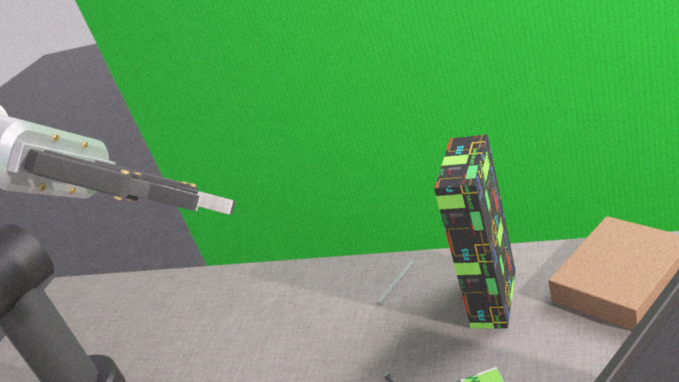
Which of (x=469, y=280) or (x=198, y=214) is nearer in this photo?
(x=469, y=280)

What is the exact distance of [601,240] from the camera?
72.4 cm

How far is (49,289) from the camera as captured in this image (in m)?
1.023

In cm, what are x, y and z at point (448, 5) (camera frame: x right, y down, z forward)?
(16.0, -27.2, 102.0)

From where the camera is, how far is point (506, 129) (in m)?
1.113

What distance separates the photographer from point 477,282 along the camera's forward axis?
0.674 metres

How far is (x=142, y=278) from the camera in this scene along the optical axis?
3.196 feet

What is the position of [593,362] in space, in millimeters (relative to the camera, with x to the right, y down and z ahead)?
(232, 156, 634)

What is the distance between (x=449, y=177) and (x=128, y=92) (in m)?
0.801

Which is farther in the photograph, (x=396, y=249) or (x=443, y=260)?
(x=396, y=249)

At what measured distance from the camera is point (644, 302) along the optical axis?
0.641 m

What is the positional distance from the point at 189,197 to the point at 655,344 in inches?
10.88

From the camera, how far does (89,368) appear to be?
2.476 ft

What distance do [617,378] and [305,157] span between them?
2.974 ft

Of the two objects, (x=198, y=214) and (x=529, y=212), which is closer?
(x=529, y=212)

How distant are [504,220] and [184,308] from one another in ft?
1.380

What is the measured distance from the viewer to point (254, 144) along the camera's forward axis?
125.1 centimetres
